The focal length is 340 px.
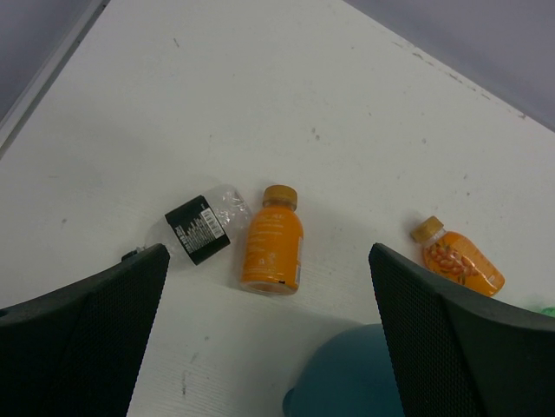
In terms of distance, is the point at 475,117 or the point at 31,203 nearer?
the point at 31,203

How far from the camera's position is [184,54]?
1.393 ft

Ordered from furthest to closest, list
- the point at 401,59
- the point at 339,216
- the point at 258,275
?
the point at 401,59 > the point at 339,216 > the point at 258,275

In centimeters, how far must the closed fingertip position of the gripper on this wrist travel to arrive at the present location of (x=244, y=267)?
21.0

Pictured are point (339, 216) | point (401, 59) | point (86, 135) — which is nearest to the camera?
point (86, 135)

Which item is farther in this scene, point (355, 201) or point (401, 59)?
point (401, 59)

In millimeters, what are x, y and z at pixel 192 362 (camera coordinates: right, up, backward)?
(-96, -159, -354)

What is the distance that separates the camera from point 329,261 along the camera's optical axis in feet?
1.402

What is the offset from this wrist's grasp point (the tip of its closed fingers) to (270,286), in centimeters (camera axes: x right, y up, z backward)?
(-0.4, -5.3, -20.2)

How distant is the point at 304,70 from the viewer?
47.6 centimetres

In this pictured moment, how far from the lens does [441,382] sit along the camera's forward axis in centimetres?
8.3

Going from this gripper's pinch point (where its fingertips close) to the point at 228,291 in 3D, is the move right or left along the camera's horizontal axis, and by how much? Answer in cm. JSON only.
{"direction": "left", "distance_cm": 5.3}

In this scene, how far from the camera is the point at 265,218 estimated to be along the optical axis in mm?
363

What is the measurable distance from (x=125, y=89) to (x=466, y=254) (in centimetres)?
45.9

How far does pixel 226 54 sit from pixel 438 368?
0.450m

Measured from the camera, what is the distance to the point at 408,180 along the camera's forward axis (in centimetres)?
49.2

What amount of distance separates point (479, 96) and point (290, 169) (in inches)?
15.08

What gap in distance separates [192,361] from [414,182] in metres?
0.380

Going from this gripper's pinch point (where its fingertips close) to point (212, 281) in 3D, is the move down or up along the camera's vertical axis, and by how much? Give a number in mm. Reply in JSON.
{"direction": "down", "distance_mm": 54}

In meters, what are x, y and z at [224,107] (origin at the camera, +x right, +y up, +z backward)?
(-0.074, 0.131, -0.426)

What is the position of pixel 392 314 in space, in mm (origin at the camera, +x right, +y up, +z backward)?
(39, -37, -120)

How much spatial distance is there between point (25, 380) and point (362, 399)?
251mm

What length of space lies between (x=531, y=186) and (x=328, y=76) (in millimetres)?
398

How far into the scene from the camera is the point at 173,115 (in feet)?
1.326

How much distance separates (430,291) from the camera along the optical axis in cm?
9.0

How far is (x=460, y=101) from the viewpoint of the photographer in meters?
0.559

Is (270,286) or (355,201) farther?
(355,201)
